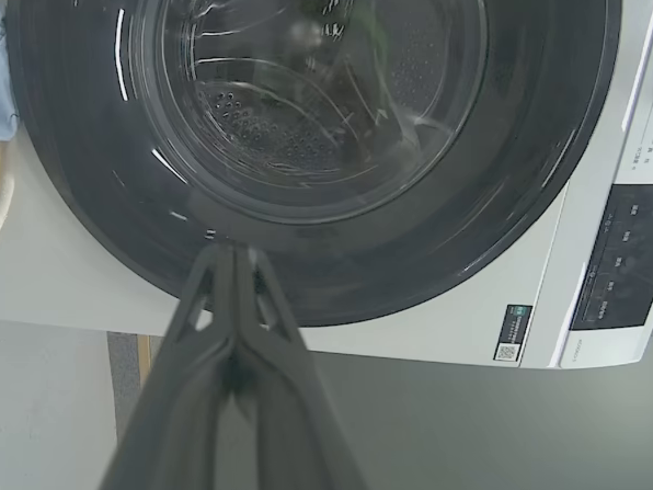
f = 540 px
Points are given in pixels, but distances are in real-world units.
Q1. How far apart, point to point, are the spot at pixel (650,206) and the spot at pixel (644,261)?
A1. 5.4 cm

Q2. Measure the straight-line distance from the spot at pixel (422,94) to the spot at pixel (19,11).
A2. 34.7 cm

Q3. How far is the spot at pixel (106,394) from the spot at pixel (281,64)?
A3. 122.0 cm

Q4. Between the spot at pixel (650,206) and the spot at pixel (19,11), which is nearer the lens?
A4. The spot at pixel (19,11)

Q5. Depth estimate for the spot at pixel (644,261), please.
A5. 51.8 cm

